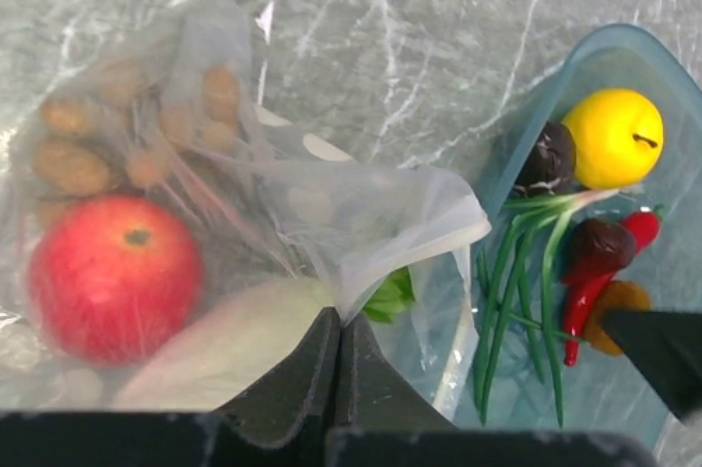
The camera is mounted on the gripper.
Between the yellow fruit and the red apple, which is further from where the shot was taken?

The more distant is the yellow fruit.

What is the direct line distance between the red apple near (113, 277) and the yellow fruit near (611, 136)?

roughly 35.9 cm

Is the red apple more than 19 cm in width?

Nope

